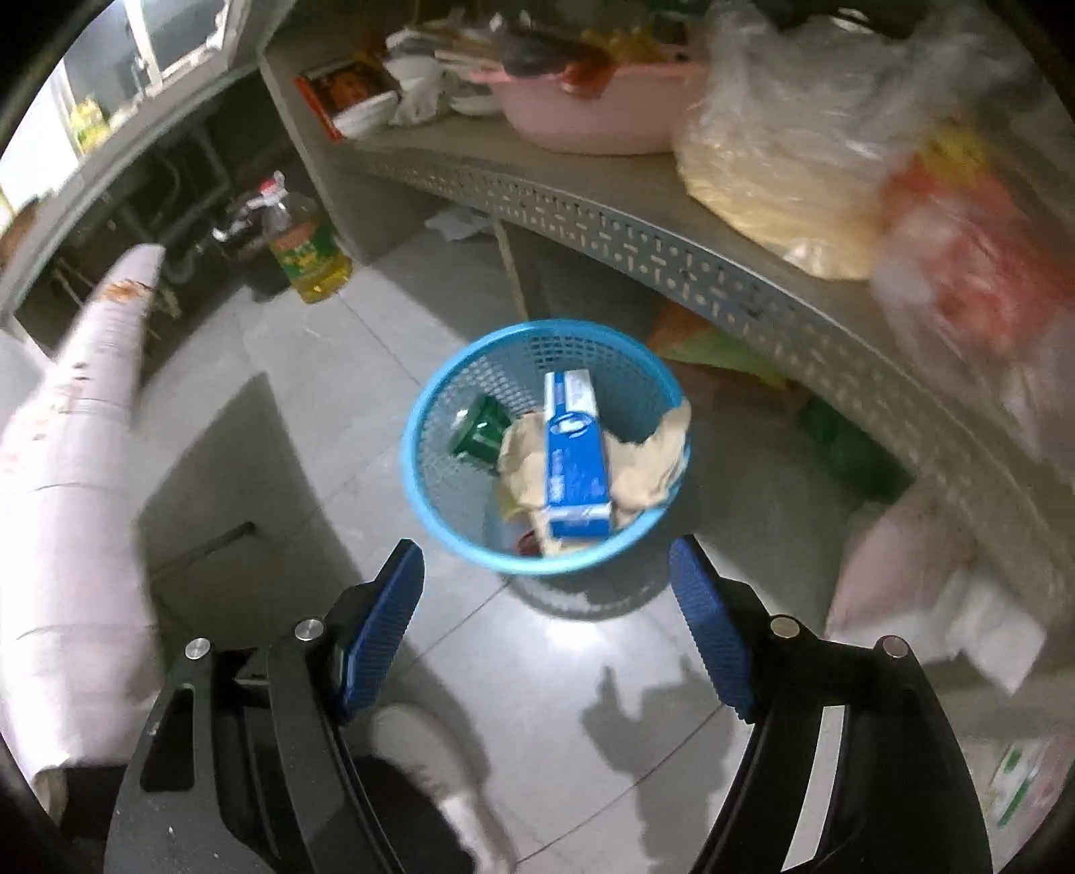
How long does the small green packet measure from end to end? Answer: Maybe 7.1 cm.
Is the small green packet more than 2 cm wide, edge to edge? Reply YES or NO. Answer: YES
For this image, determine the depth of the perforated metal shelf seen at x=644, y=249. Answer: That's 28.6 cm.
